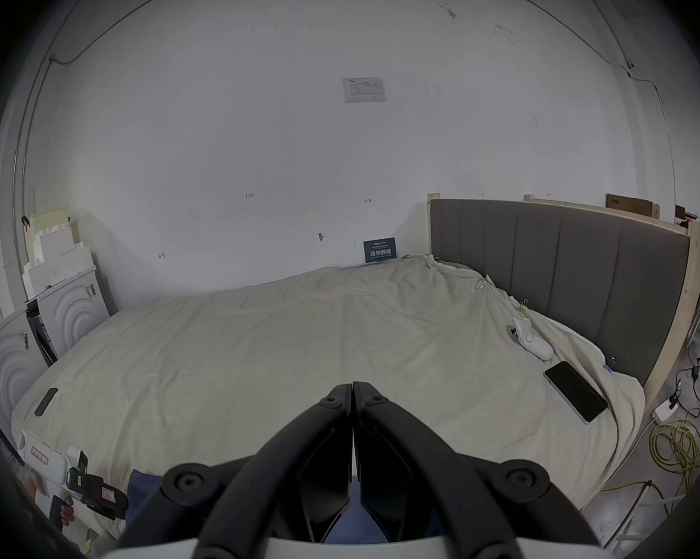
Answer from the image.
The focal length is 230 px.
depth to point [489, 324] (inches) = 20.1
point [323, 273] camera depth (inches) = 45.4
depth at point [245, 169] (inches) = 41.5
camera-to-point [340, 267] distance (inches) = 48.3
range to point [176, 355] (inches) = 21.9
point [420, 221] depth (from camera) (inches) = 49.5
